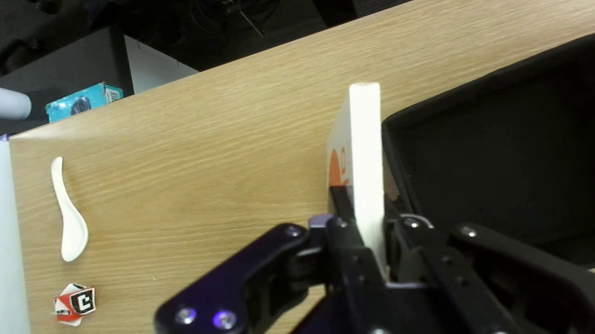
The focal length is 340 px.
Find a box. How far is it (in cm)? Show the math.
Pixel: (102, 93)
Opposite edges: (48, 114), (117, 87)
Size in the image = sqrt((117 - 48)^2 + (114 - 87)^2) = 74 px
Real size ≈ 16.2 cm
Depth = focal length * real size / size in the image = 340 * 16.2 / 74 = 74.4 cm
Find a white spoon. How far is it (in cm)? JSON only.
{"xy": [75, 232], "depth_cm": 43.6}
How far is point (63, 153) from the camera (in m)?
0.46
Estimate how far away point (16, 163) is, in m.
0.49
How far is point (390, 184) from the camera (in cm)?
30.3
